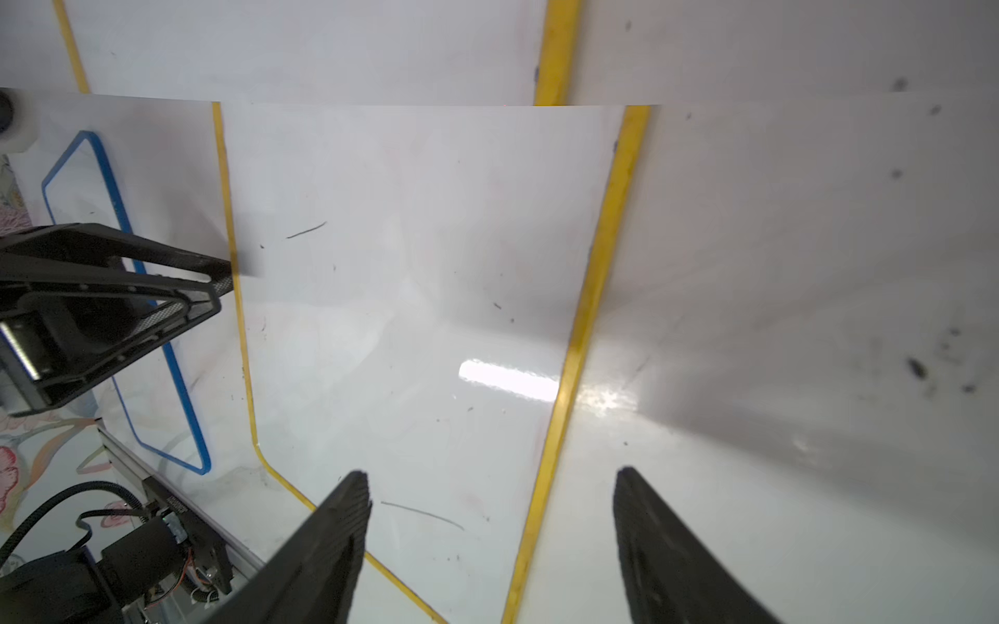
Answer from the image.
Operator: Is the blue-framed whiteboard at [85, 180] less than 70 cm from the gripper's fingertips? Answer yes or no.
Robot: Yes
